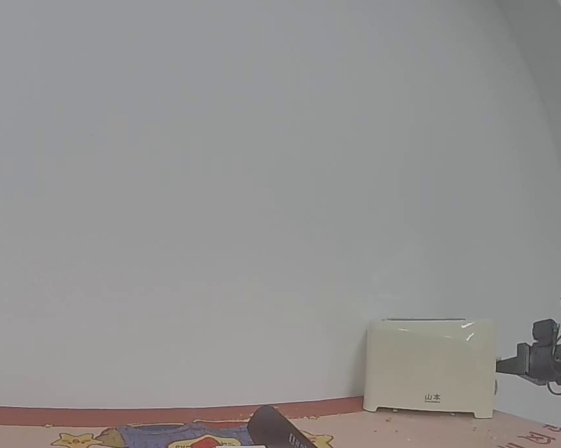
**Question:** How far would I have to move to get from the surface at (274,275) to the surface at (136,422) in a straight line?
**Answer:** 0.362m

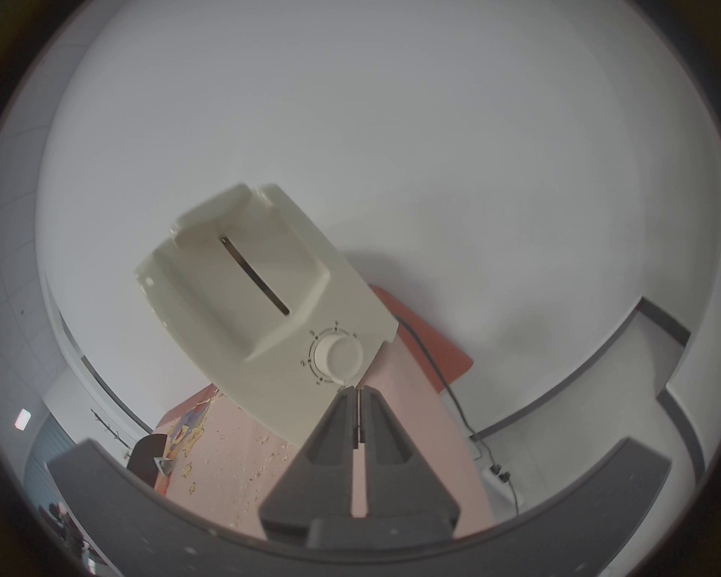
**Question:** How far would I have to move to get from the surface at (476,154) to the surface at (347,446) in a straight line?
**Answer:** 0.342m

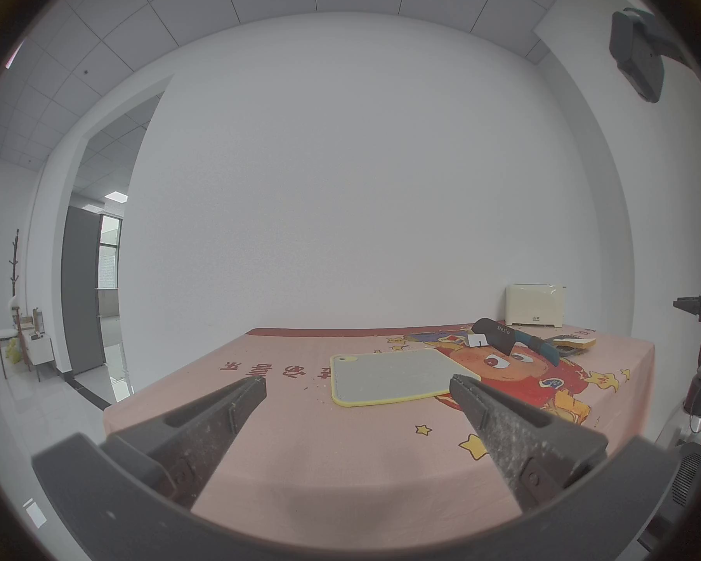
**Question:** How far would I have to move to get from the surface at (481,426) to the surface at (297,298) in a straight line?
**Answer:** 0.700m

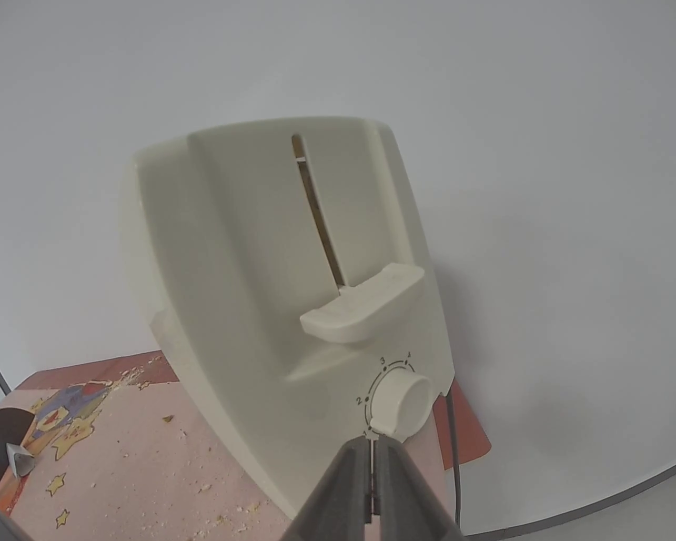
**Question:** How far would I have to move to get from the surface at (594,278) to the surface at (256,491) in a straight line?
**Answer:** 0.378m

